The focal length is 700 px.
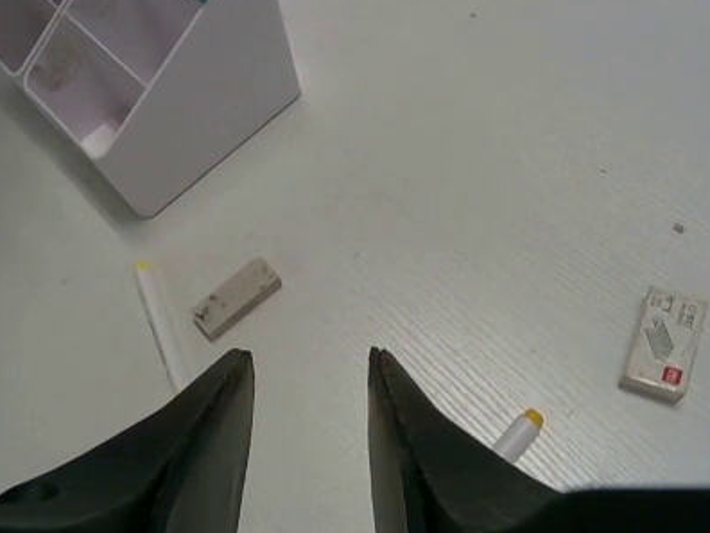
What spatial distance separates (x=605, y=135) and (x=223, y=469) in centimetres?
39.3

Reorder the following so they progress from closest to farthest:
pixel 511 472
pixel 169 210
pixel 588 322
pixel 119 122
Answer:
pixel 511 472 < pixel 588 322 < pixel 169 210 < pixel 119 122

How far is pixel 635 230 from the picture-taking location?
411 millimetres

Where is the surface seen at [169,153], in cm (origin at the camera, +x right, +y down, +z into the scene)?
(-11.4, -6.9, 43.1)

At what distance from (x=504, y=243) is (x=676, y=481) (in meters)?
0.157

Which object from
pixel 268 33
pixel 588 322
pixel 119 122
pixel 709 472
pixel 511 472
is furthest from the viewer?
pixel 119 122

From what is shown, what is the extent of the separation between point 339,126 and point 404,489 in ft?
1.351

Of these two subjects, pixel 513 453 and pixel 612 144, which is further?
pixel 612 144

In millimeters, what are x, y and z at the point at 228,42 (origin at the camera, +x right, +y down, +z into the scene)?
(-73, -129, 406)

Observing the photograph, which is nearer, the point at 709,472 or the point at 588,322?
the point at 709,472

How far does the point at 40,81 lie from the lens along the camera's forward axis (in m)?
0.442

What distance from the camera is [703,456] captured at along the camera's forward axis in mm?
350

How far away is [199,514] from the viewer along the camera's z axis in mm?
94

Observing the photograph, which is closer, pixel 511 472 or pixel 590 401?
pixel 511 472

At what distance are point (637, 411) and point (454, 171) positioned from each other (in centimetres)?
17.9

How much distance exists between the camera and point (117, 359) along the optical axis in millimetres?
417

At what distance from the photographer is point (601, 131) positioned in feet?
1.458

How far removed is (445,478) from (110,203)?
433 mm

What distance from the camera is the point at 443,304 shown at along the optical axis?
0.406 m

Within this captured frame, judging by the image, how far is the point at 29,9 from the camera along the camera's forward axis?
496 mm

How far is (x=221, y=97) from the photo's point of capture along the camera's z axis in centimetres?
43.3

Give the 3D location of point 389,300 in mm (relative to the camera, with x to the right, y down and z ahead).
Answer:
(20, 20, 412)

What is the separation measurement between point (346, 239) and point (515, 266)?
102mm
